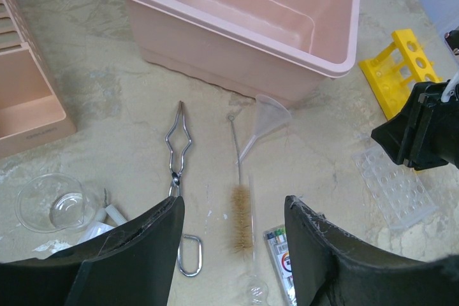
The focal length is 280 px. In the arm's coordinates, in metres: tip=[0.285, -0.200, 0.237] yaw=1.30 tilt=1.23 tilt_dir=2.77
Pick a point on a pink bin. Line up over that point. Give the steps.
Pink bin: at (264, 47)
Going straight down, the gripper lands at: (193, 238)
Offset right in the image ≈ 0.049 m
Offset up in the image ≈ 0.187 m
Image right, in the arm's axes = (cos(yaw), sin(yaw)) = (cos(1.30), sin(1.30)) = (0.267, 0.964)
Image up, in the arm's axes = (-sin(yaw), cos(yaw)) = (-0.964, 0.267)
Move = offset right × image right + offset up × image up = 0.049 × (0.267, 0.964) + 0.187 × (-0.964, 0.267) = (-0.167, 0.097) m
Goal = tip + move = (0.285, -0.200) + (-0.167, 0.097) = (0.118, -0.103) m
Distance to move = √((-0.167)² + 0.097²) = 0.193 m
Lined up before the move (within 0.02 m)? 0.193 ≥ 0.02, so no
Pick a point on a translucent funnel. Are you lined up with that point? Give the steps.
Translucent funnel: at (274, 116)
Going straight down, the gripper lands at: (193, 238)
Offset right in the image ≈ 0.113 m
Offset up in the image ≈ 0.189 m
Image right, in the arm's axes = (cos(yaw), sin(yaw)) = (cos(1.30), sin(1.30)) = (0.267, 0.964)
Image up, in the arm's axes = (-sin(yaw), cos(yaw)) = (-0.964, 0.267)
Move = offset right × image right + offset up × image up = 0.113 × (0.267, 0.964) + 0.189 × (-0.964, 0.267) = (-0.152, 0.159) m
Goal = tip + move = (0.285, -0.200) + (-0.152, 0.159) = (0.133, -0.041) m
Distance to move = √((-0.152)² + 0.159²) = 0.220 m
Lined up (within 0.02 m)? 0.220 ≥ 0.02, so no
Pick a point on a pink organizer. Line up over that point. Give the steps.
Pink organizer: at (21, 120)
Going straight down, the gripper lands at: (193, 238)
Offset right in the image ≈ -0.221 m
Offset up in the image ≈ 0.133 m
Image right, in the arm's axes = (cos(yaw), sin(yaw)) = (cos(1.30), sin(1.30)) = (0.267, 0.964)
Image up, in the arm's axes = (-sin(yaw), cos(yaw)) = (-0.964, 0.267)
Move = offset right × image right + offset up × image up = -0.221 × (0.267, 0.964) + 0.133 × (-0.964, 0.267) = (-0.187, -0.178) m
Goal = tip + move = (0.285, -0.200) + (-0.187, -0.178) = (0.098, -0.378) m
Distance to move = √((-0.187)² + (-0.178)²) = 0.258 m
Lined up before the move (within 0.02 m)? 0.258 ≥ 0.02, so no
